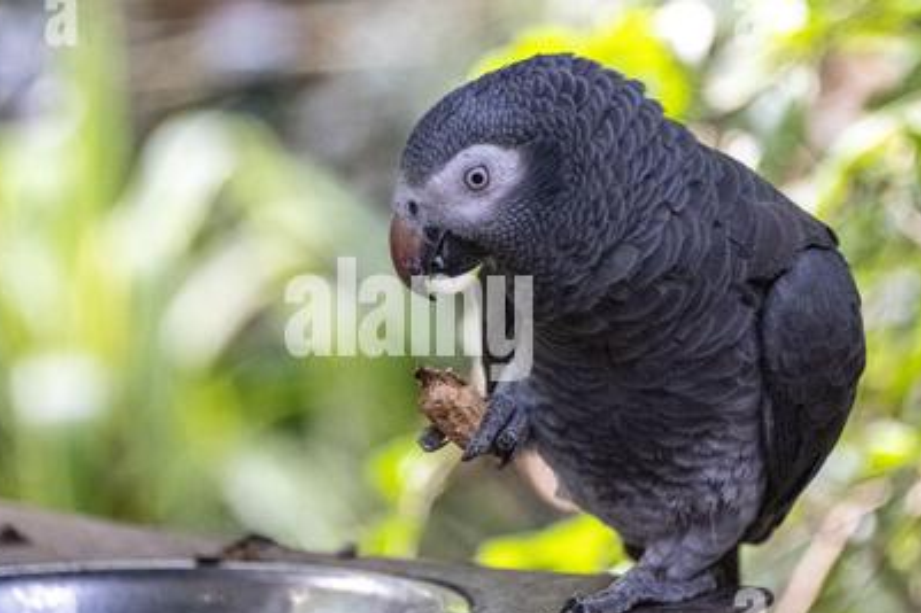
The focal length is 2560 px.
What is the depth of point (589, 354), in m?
0.962
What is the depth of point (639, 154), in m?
0.925
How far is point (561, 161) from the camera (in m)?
0.904
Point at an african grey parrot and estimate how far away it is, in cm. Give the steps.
Location: (639, 313)
Edges: (492, 74), (768, 533)
Apparent size = √((768 − 492)² + (533 − 74)²) = 536 px
Real size ≈ 20.0 cm
Depth = focal length × real size ÷ apparent size = 2560 × 20.0 ÷ 536 = 95.5 cm
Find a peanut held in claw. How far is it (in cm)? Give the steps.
Location: (451, 402)
Edges: (423, 368), (471, 435)
Apparent size = √((471 − 423)² + (435 − 368)²) = 82 px
Real size ≈ 2.8 cm
Depth = focal length × real size ÷ apparent size = 2560 × 2.8 ÷ 82 = 87.4 cm
